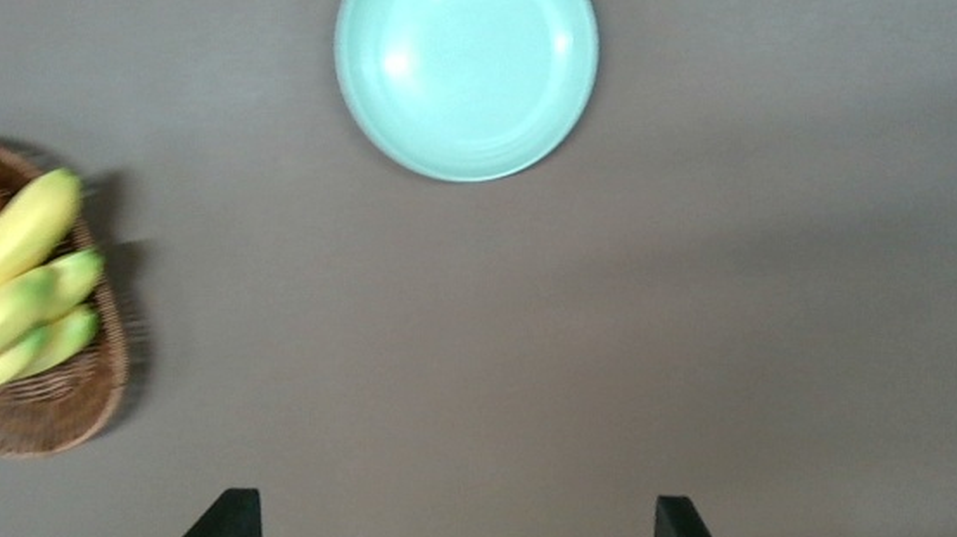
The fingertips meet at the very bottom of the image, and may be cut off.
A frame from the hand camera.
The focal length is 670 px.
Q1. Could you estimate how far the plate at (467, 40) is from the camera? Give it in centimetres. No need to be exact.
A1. 53

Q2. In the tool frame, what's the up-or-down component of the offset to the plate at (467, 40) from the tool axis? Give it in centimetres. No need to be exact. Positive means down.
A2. -22

